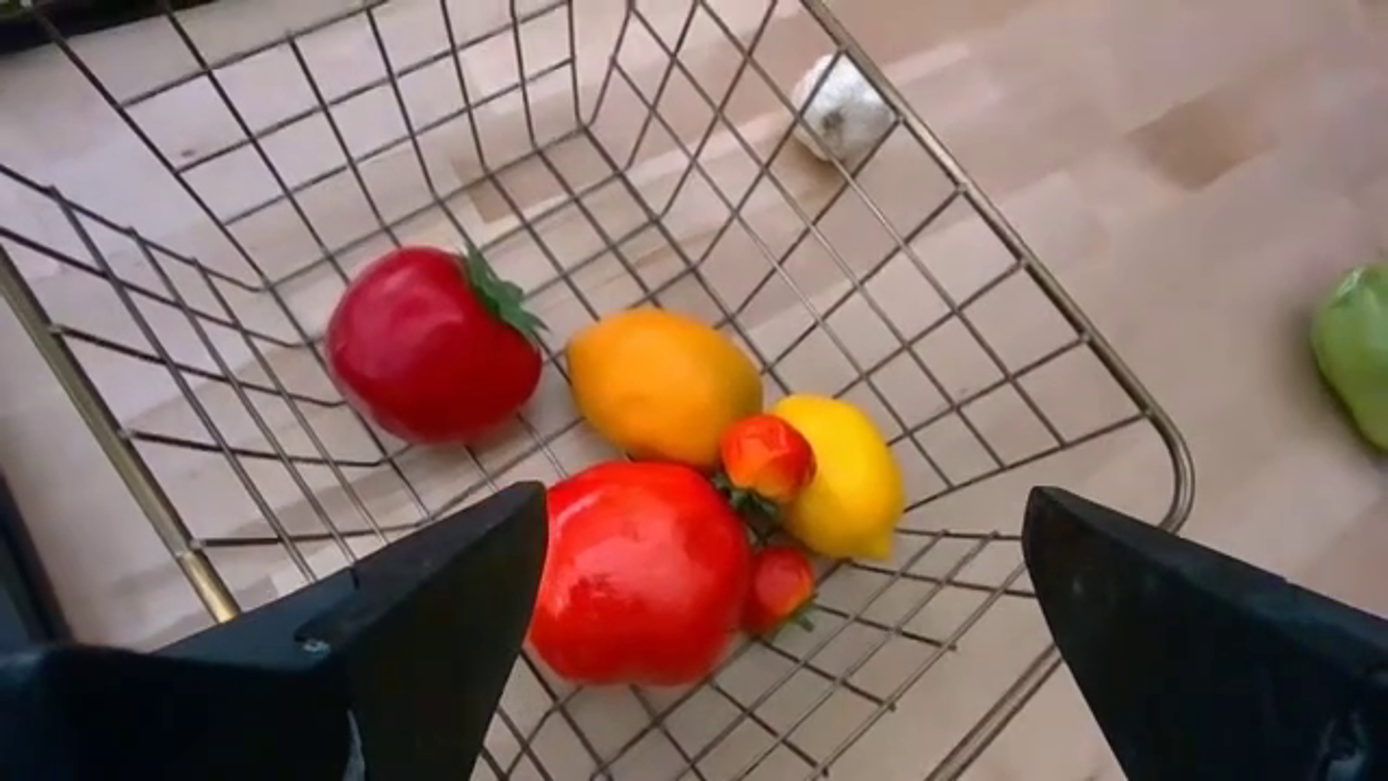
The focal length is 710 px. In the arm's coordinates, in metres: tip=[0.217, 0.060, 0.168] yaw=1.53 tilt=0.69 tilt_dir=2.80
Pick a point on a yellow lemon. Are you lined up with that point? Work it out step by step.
Yellow lemon: at (846, 476)
Where the gripper would land if lowered straight down: (643, 571)
Offset right in the image ≈ 0.076 m
Offset up in the image ≈ 0.035 m
Image right, in the arm's axes = (cos(yaw), sin(yaw)) = (cos(1.53), sin(1.53)) = (0.041, 0.999)
Image up, in the arm's axes = (-sin(yaw), cos(yaw)) = (-0.999, 0.041)
Move = offset right × image right + offset up × image up = 0.076 × (0.041, 0.999) + 0.035 × (-0.999, 0.041) = (-0.032, 0.077) m
Goal = tip + move = (0.217, 0.060) + (-0.032, 0.077) = (0.185, 0.137) m
Distance to move = √((-0.032)² + 0.077²) = 0.083 m
Lined up (within 0.02 m)? 0.083 ≥ 0.02, so no
